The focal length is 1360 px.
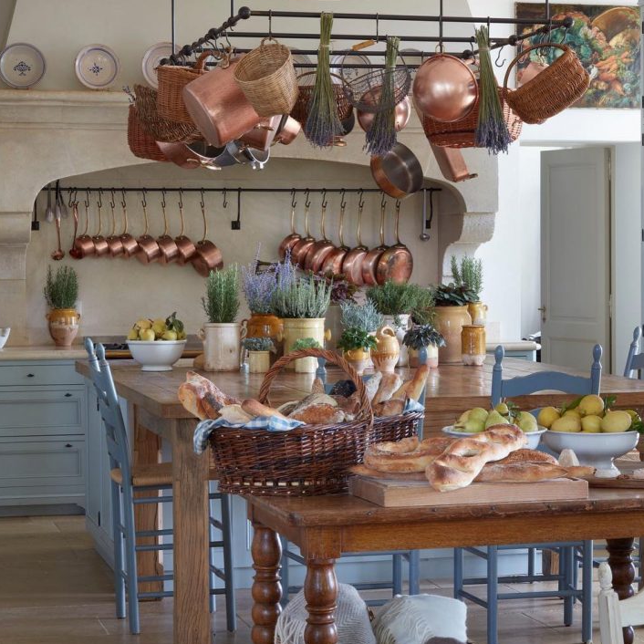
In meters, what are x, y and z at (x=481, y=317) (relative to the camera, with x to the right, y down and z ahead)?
(0.73, -0.02, 6.25)

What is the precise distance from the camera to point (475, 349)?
19.8 feet

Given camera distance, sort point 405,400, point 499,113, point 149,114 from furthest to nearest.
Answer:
point 149,114
point 499,113
point 405,400

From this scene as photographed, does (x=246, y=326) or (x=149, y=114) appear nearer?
(x=149, y=114)

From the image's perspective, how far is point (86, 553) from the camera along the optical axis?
6194 millimetres

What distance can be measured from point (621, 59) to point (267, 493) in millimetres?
6343

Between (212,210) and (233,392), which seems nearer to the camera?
(233,392)

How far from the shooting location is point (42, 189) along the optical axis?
25.0ft

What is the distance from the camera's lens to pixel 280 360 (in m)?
3.03

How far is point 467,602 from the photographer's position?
5167 millimetres

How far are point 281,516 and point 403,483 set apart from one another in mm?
257

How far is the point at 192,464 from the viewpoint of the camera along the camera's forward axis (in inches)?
180

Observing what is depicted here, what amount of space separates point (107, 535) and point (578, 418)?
3.05m

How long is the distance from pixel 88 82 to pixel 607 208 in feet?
11.7

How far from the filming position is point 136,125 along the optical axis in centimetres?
515

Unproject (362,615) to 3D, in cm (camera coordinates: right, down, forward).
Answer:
(10, 71, 330)

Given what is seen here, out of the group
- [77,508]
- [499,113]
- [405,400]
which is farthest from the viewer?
[77,508]

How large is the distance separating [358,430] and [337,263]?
5058 mm

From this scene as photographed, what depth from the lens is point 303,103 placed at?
4.42m

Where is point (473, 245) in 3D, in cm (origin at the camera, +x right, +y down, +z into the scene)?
(90, -45, 811)

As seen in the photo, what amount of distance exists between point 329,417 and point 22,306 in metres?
4.90

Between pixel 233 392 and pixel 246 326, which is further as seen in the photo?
pixel 246 326

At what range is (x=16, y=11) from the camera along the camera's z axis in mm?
7327
